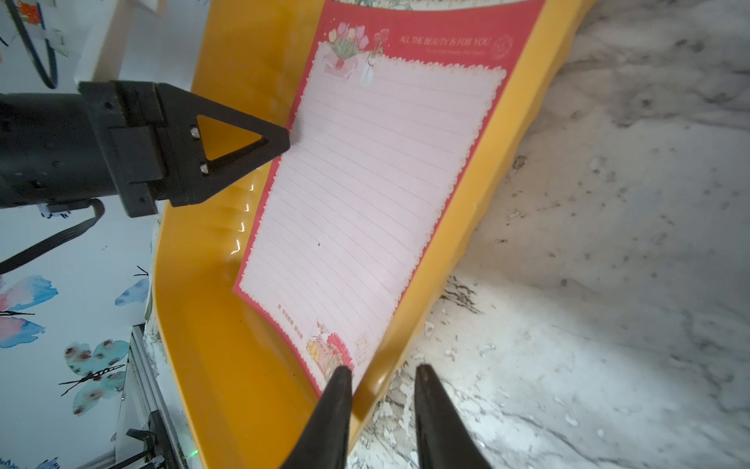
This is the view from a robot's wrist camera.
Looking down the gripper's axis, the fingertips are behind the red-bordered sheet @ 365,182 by 9.7 cm.
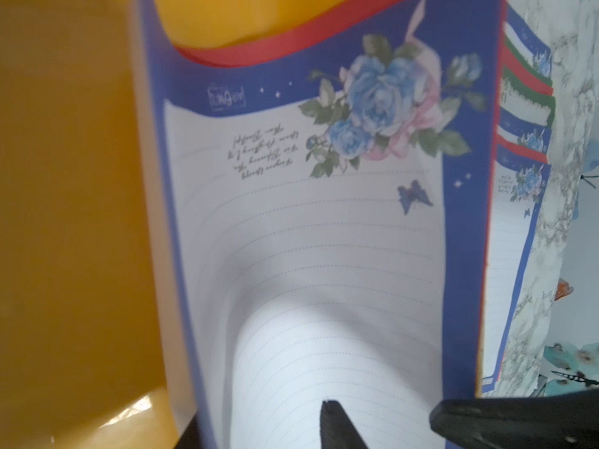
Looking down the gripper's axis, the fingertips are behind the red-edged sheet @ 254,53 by 6.1 cm.
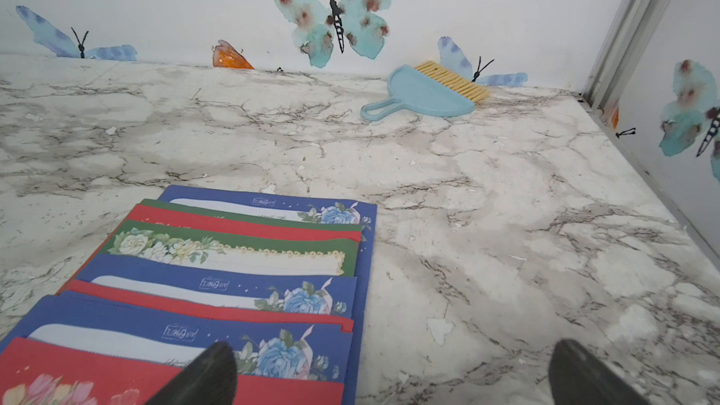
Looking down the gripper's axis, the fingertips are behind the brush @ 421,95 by 32.9 cm.
